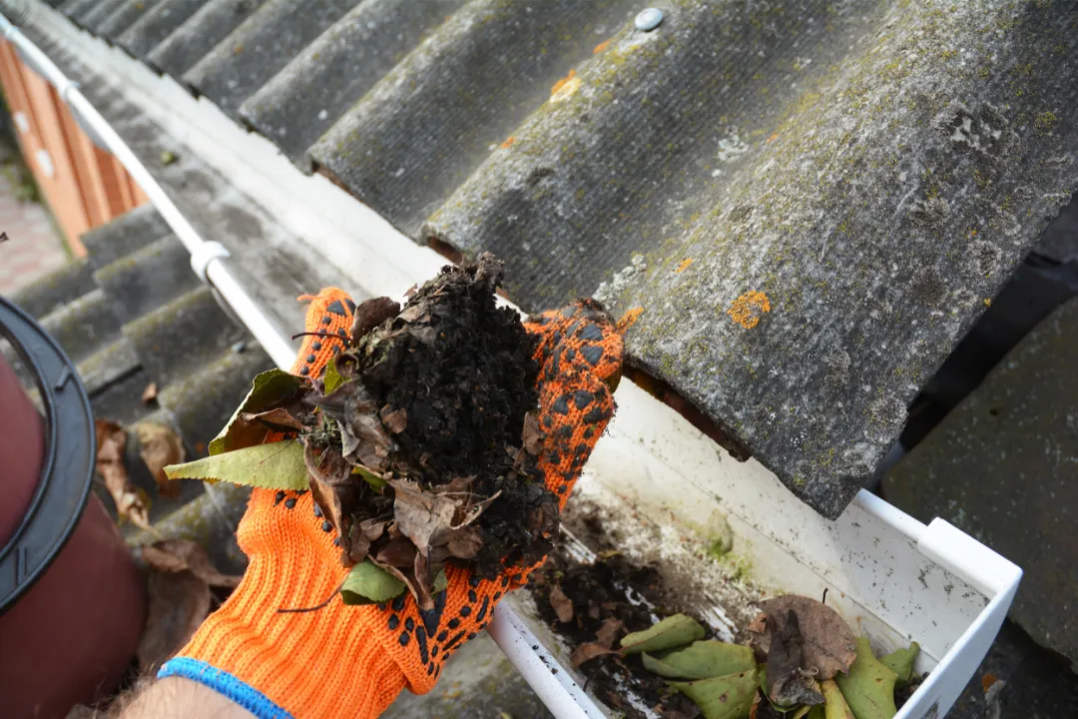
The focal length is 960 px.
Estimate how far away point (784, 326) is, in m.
0.385
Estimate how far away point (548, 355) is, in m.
0.404
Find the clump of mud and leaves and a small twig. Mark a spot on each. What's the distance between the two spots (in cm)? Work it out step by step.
Clump of mud and leaves: at (407, 438), depth ~ 35.7 cm
Small twig: at (315, 606), depth ~ 39.0 cm
Offset across the image ~ 8.2 cm
Depth offset = 39.0 - 35.7 = 3.3 cm
Straight-line distance = sqrt(offset across the image**2 + depth offset**2) = sqrt(8.2**2 + 3.3**2) = 8.8 cm
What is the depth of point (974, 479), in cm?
50.8
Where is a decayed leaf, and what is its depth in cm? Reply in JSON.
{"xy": [251, 466], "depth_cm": 39.2}
